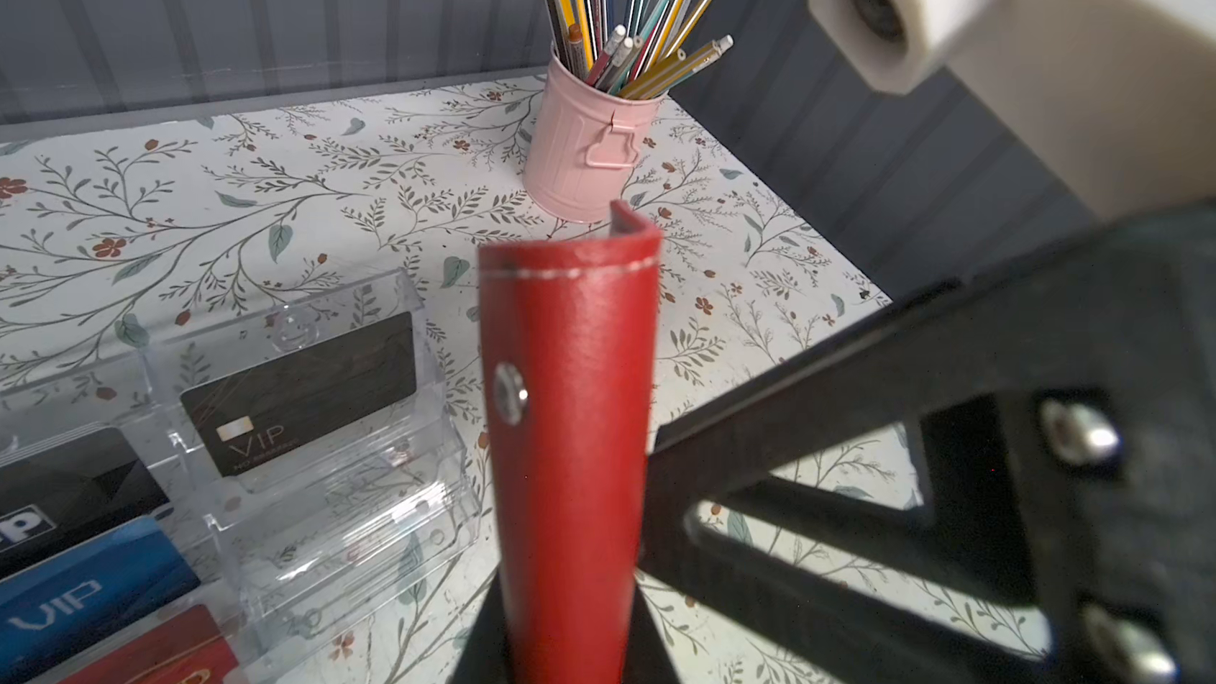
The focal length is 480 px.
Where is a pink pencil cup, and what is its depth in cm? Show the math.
Pixel: (591, 127)
Opposite edges: (554, 215), (601, 92)
Size in the image = sqrt((601 - 554)^2 + (215 - 92)^2) = 132 px
Real size ≈ 10.7 cm
Distance = focal length * real size / size in the image = 480 * 10.7 / 132 = 38.9 cm
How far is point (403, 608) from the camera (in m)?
0.233
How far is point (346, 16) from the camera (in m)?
0.436
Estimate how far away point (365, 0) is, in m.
0.437
